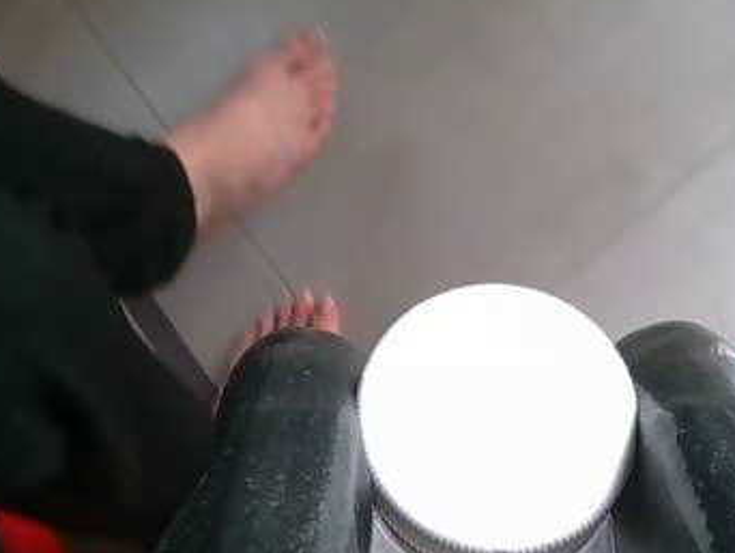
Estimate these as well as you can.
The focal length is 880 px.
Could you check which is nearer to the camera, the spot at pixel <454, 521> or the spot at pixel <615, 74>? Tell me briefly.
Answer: The spot at pixel <454, 521> is in front.
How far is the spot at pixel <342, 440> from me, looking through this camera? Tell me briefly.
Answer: Close to 3.0in.
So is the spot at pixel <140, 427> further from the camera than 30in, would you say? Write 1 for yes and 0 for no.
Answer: 0
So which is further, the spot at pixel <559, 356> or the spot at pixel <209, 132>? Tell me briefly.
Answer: The spot at pixel <209, 132> sits farther back.
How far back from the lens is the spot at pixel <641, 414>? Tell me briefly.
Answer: About 3.1in.
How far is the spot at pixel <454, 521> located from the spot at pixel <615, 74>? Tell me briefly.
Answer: Close to 27.8in.
